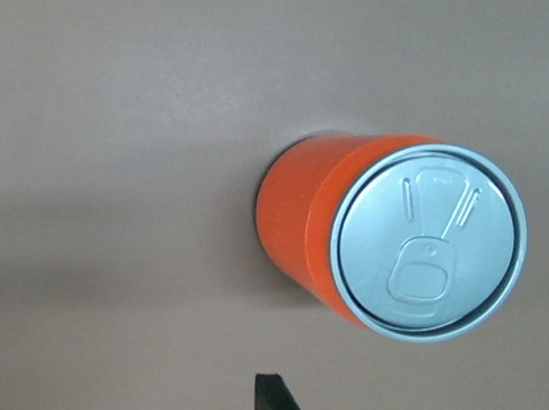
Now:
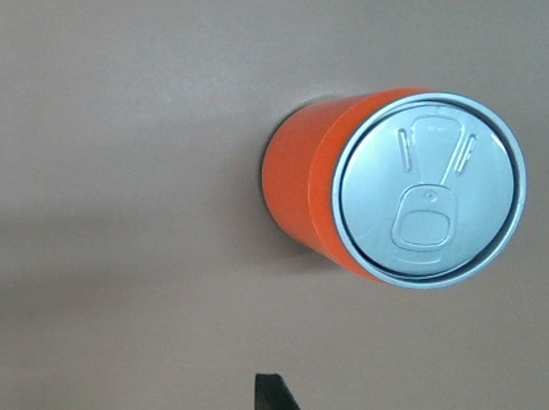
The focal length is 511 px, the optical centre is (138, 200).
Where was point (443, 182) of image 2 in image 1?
[443, 235]
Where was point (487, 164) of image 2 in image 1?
[489, 220]
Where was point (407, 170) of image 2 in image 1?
[408, 220]
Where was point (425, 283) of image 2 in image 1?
[418, 336]
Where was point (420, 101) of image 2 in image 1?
[427, 152]
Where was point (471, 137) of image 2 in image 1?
[476, 192]
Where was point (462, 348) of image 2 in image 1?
[444, 394]
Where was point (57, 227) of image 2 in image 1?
[43, 244]
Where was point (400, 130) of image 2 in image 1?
[405, 180]
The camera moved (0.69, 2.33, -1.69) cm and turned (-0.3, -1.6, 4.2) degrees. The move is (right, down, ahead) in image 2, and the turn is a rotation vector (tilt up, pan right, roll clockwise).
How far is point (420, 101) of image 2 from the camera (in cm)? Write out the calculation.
Same point in image 1: (427, 152)
Lens distortion: small
Corrected for the turn = (427, 152) rotated by (0.3, 1.6, -4.2) degrees = (442, 127)
Disparity in y = 127 - 101 = 26 px
Pixels from centre = 127 - 200 = -73 px
Depth = (focal length × move down - pixels from centre × move ahead) / disparity = (511 × 2.33 - (-73) × (-1.69)) / 26 = (1190.63 - 123.37) / 26 = 1067.26 / 26 = 41.0 cm
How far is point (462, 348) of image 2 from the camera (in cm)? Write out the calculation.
Same point in image 1: (444, 394)
Lens distortion: small
Corrected for the turn = (444, 394) rotated by (0.3, 1.6, -4.2) degrees = (477, 371)
Disparity in y = 371 - 348 = 23 px
Pixels from centre = 371 - 200 = 171 px
Depth = (focal length × move down - pixels from centre × move ahead) / disparity = (511 × 2.33 - 171 × (-1.69)) / 23 = (1190.63 - (-288.99)) / 23 = 1479.62 / 23 = 64.3 cm
